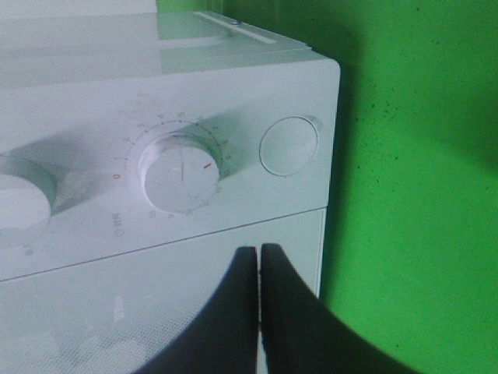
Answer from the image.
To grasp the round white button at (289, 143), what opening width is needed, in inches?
1.3 inches

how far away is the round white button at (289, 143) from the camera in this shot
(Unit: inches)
8.1 inches

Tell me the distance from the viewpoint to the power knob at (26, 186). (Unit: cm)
16.3 centimeters

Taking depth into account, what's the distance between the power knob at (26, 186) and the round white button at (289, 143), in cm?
12.3 centimeters

